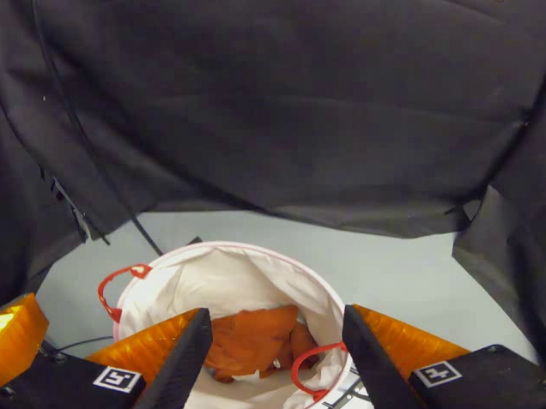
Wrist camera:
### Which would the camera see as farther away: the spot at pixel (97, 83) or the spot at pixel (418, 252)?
spot at pixel (418, 252)

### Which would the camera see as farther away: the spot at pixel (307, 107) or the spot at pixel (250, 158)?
spot at pixel (250, 158)

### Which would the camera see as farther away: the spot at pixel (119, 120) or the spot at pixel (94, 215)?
spot at pixel (94, 215)

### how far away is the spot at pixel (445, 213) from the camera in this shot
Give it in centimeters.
115.1

